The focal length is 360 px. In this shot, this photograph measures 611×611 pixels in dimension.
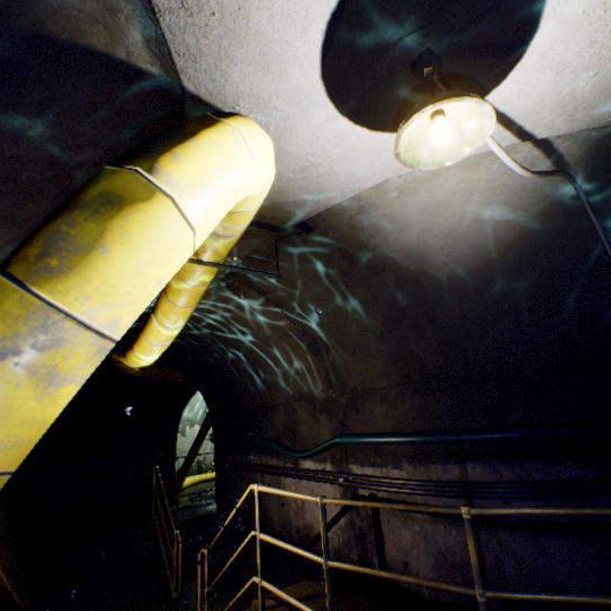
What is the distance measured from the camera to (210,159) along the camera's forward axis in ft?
4.80

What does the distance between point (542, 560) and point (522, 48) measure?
13.8ft

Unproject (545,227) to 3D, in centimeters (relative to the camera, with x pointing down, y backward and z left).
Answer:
(-72, -327, -221)

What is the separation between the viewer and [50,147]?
218cm

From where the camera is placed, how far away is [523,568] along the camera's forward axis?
133 inches

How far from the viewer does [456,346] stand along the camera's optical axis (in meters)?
3.93

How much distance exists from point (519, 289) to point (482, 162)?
141cm

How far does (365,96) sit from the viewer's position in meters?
2.16

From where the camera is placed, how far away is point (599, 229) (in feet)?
9.96

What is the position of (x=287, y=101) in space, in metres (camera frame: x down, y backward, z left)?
(-1.20, -2.16, 0.10)

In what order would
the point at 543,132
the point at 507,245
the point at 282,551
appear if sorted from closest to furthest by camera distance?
the point at 543,132 < the point at 507,245 < the point at 282,551

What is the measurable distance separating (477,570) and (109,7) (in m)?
3.87

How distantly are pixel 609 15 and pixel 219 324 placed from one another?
227 inches

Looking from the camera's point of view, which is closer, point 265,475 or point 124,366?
point 265,475

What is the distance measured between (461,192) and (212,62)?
2242 mm

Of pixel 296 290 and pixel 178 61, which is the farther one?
pixel 296 290

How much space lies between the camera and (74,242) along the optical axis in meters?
1.15

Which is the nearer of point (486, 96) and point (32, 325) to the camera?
point (32, 325)

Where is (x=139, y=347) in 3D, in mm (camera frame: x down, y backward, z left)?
(559, -4870, 2184)

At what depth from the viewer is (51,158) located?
2241 millimetres

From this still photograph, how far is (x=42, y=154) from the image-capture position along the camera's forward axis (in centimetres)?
219

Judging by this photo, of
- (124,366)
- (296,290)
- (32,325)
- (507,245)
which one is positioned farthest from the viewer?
(124,366)

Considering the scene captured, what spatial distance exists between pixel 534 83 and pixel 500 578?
4.26 metres
